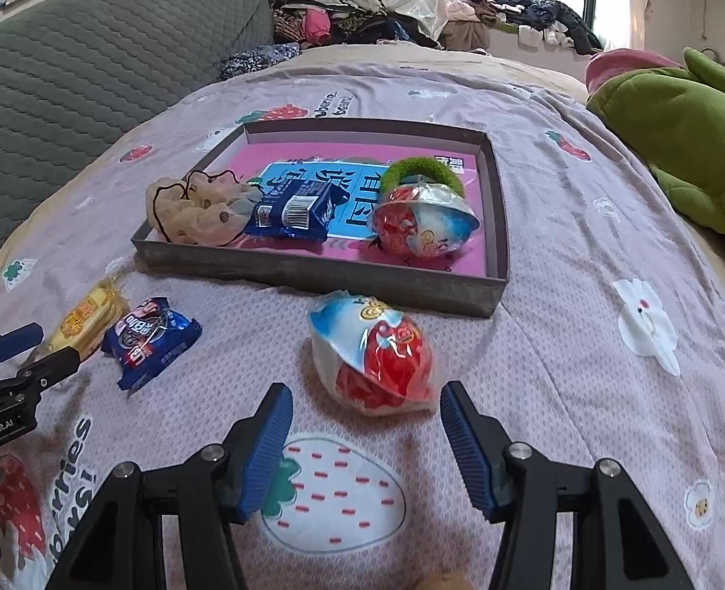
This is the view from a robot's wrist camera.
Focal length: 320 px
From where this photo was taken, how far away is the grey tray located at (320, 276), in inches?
8.0 inches.
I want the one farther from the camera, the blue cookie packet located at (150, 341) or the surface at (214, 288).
The surface at (214, 288).
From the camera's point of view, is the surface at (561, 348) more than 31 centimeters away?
No.
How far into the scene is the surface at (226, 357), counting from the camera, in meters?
0.179 meters.
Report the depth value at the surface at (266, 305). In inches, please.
8.2 inches.
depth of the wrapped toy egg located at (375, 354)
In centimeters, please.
12.9 centimeters.
